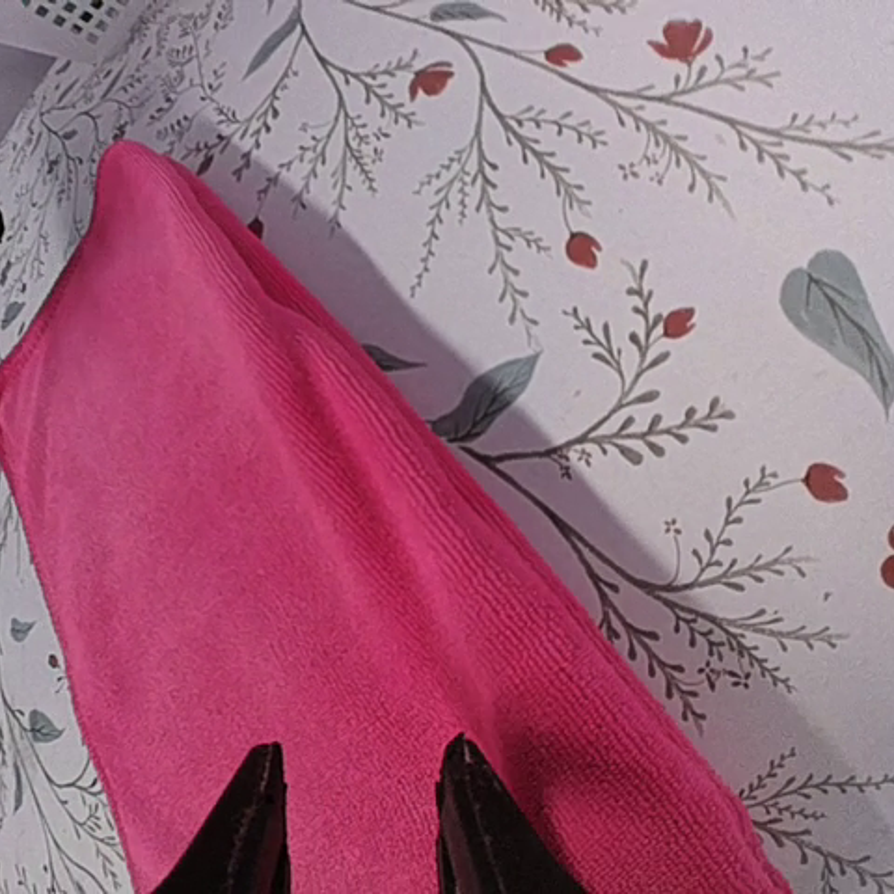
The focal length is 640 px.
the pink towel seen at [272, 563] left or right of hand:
Left.
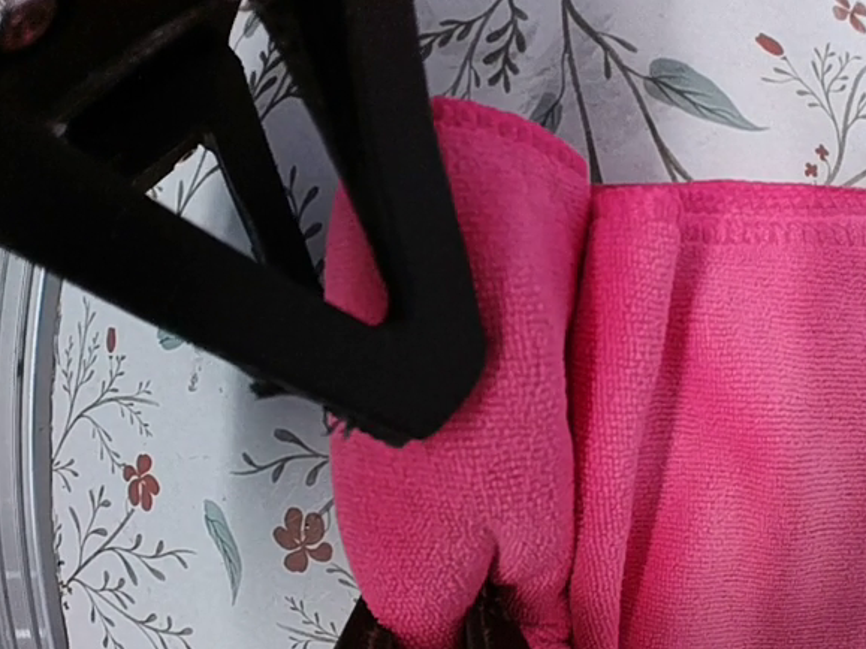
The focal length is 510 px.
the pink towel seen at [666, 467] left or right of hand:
Right.
